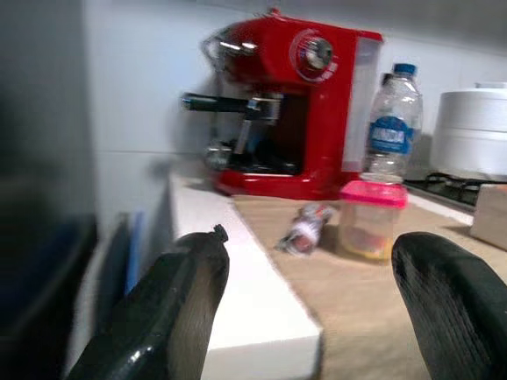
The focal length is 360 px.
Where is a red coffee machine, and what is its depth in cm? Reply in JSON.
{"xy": [304, 73], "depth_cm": 54.0}
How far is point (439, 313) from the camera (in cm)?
7.6
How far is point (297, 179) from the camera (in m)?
0.58
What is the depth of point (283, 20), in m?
0.52
